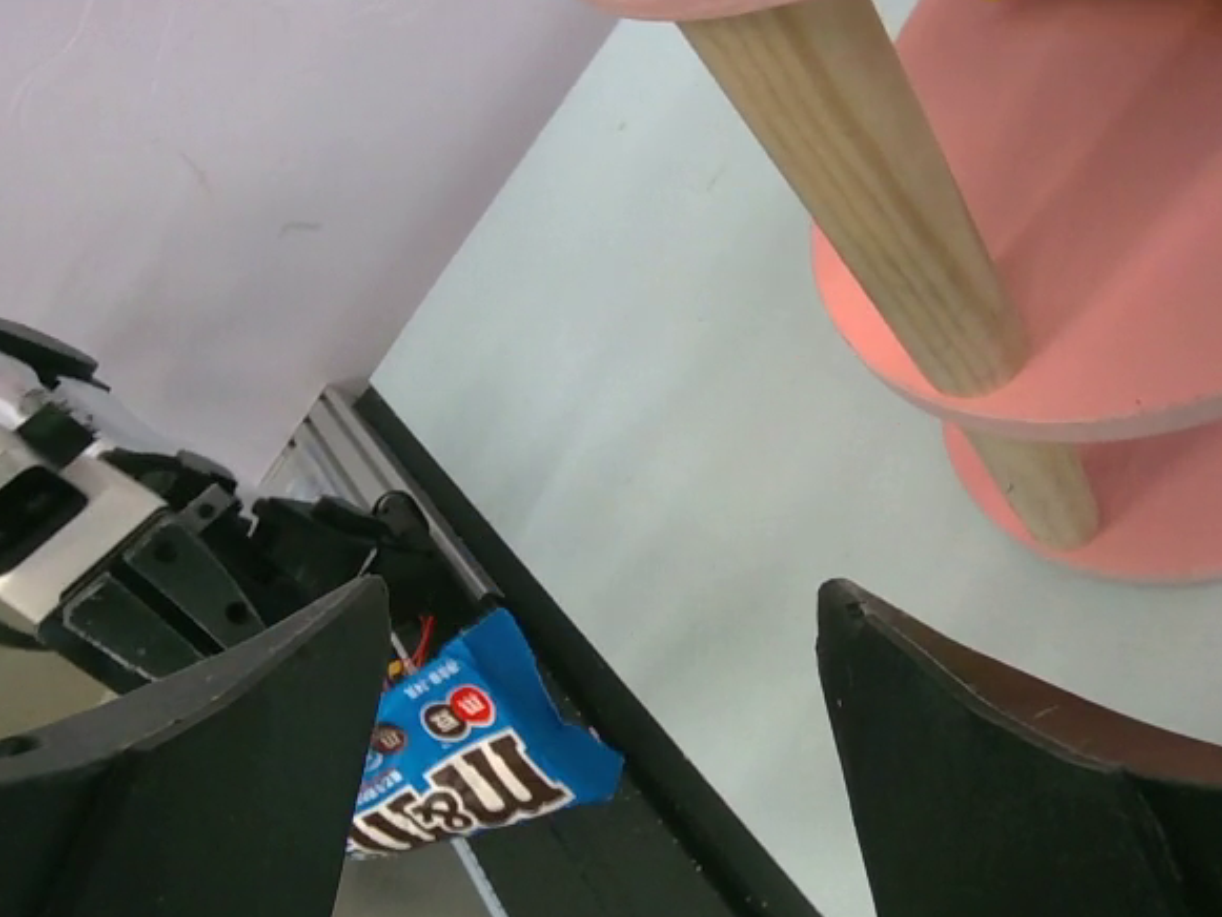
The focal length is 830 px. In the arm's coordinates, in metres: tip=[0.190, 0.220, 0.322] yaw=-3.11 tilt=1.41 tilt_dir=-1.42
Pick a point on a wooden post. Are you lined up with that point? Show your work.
Wooden post: at (810, 70)
Spot straight below the gripper: (1003, 786)
Offset right in the image ≈ 0.058 m, after correcting for the viewing angle (in raw pixels, the point is left of the landing spot)
Offset up in the image ≈ 0.079 m
Image right, in the arm's axes = (cos(yaw), sin(yaw)) = (cos(-3.11), sin(-3.11)) = (-1.000, -0.032)
Image up, in the arm's axes = (-sin(yaw), cos(yaw)) = (0.032, -1.000)
Move = offset right × image right + offset up × image up = 0.058 × (-1.000, -0.032) + 0.079 × (0.032, -1.000) = (-0.055, -0.081) m
Target = tip + move = (0.190, 0.220) + (-0.055, -0.081) = (0.135, 0.139) m
Distance to move = √((-0.055)² + (-0.081)²) = 0.098 m
Lined up (within 0.02 m)? 0.098 ≥ 0.02, so no
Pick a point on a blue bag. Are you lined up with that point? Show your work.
Blue bag: at (474, 751)
Spot straight below the gripper: (1003, 786)
Offset right in the image ≈ -0.081 m
Offset up in the image ≈ -0.012 m, after correcting for the viewing angle (in raw pixels, the point is above the landing spot)
Image right, in the arm's axes = (cos(yaw), sin(yaw)) = (cos(-3.11), sin(-3.11)) = (-1.000, -0.032)
Image up, in the arm's axes = (-sin(yaw), cos(yaw)) = (0.032, -1.000)
Move = offset right × image right + offset up × image up = -0.081 × (-1.000, -0.032) + (-0.012) × (0.032, -1.000) = (0.081, 0.015) m
Target = tip + move = (0.190, 0.220) + (0.081, 0.015) = (0.271, 0.235) m
Distance to move = √(0.081² + 0.015²) = 0.082 m
Lined up (within 0.02 m)? 0.082 ≥ 0.02, so no
